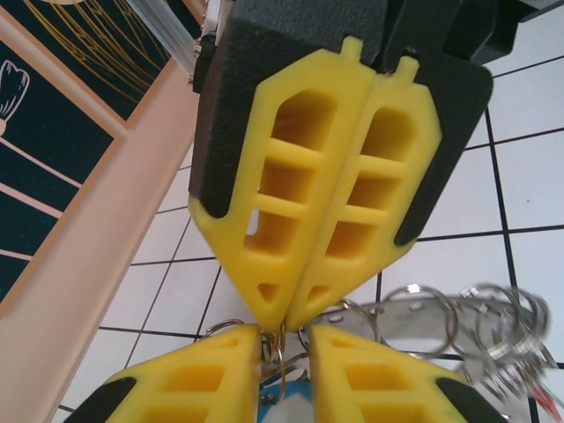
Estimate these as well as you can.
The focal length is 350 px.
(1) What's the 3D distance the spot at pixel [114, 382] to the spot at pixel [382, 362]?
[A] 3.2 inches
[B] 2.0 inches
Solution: [B]
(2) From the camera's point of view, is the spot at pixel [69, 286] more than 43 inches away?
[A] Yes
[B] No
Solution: [B]
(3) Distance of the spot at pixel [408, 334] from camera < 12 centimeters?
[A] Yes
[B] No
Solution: [B]
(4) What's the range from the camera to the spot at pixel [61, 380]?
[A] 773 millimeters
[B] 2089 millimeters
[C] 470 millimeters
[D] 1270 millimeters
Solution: [C]
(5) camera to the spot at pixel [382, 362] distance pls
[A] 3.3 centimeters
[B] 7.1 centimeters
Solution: [B]
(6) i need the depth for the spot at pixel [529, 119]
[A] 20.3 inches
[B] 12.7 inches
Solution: [B]
